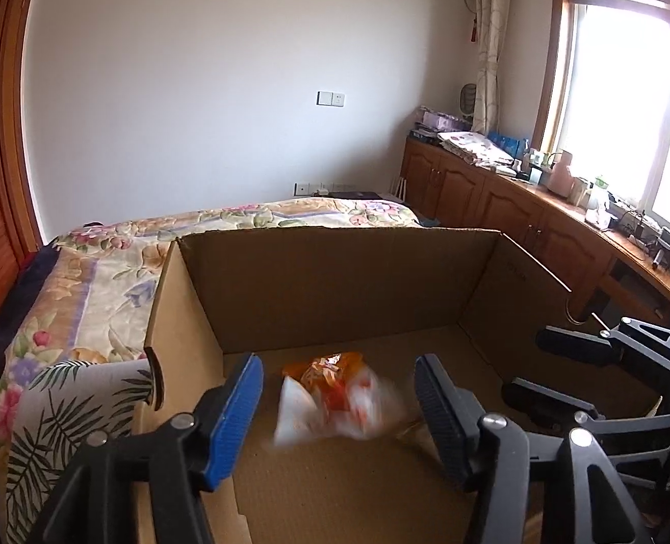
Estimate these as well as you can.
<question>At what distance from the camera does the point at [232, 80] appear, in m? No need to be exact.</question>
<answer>1.4 m.</answer>
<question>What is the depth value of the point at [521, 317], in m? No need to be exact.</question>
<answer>0.3 m.</answer>
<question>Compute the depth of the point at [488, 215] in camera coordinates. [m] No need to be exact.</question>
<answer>1.5 m.</answer>
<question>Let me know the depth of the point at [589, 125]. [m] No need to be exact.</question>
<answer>1.2 m.</answer>
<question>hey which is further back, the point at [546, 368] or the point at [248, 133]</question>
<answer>The point at [248, 133].</answer>
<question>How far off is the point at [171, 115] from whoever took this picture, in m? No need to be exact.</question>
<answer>1.4 m.</answer>
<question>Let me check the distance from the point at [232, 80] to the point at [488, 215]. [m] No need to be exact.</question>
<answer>1.5 m.</answer>
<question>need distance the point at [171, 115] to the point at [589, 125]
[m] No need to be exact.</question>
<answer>2.3 m.</answer>
